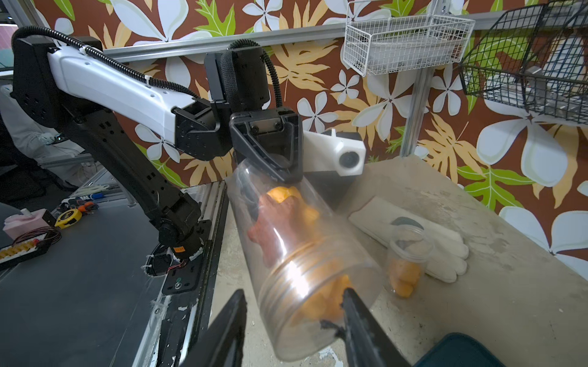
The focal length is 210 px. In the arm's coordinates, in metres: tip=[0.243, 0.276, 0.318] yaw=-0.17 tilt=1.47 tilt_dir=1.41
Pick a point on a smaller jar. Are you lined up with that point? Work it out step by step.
Smaller jar: at (401, 263)
Where the gripper would land if lowered vertically: (294, 300)
Error right in the picture ≈ 0.169 m
Error up in the picture ≈ 0.178 m
Picture right, in the arm's axes = (cos(yaw), sin(yaw)) = (cos(-0.17), sin(-0.17)) = (0.986, -0.169)
Picture up, in the arm's axes = (-sin(yaw), cos(yaw)) = (0.169, 0.986)
Move = error right * picture right + error up * picture up = 0.169 * (0.986, -0.169) + 0.178 * (0.169, 0.986) = (0.197, 0.147) m
Target = tip + move = (0.243, 0.276) + (0.197, 0.147) = (0.440, 0.423) m
Distance to move = sqrt(0.197^2 + 0.147^2) = 0.246 m
Lined up (within 0.02 m)? 0.246 >= 0.02, so no
